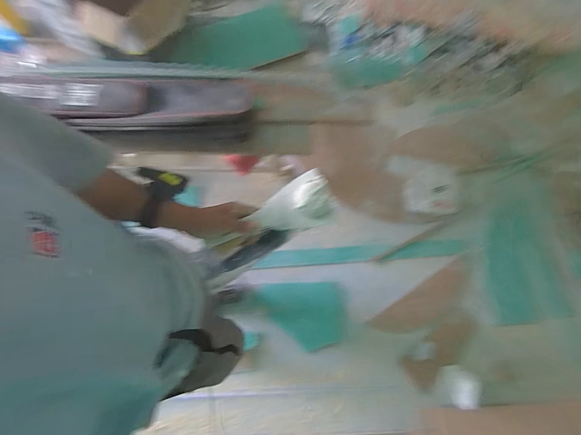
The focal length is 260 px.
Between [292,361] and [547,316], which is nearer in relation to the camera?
[292,361]

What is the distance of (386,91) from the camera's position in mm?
1722

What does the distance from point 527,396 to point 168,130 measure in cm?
185.4

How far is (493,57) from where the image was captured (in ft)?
5.617

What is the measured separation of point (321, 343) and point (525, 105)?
201.7 centimetres

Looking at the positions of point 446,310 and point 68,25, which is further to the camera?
point 446,310

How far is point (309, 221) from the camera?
1.285ft

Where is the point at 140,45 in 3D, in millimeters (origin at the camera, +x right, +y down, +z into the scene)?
(-423, -485, 724)

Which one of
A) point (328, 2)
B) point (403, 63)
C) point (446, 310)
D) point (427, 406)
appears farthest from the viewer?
point (328, 2)

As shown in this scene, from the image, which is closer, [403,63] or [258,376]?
[258,376]

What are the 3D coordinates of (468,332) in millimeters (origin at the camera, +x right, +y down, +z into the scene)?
(948, 610, 1365)

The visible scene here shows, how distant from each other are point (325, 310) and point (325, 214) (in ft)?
3.594

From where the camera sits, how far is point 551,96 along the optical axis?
5.620ft

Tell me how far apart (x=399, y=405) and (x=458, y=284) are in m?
0.683

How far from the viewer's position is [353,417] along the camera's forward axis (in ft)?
3.991

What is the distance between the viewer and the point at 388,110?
1.711 meters

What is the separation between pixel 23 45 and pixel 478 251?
208.6 cm

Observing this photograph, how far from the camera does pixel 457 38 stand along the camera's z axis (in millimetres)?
1723

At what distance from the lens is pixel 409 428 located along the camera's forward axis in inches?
47.37

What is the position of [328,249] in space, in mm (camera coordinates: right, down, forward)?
(213, 180, 1444)

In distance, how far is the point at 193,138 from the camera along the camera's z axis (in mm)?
700

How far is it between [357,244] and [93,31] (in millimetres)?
1355

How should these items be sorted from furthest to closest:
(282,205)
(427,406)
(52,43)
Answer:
(427,406) → (52,43) → (282,205)
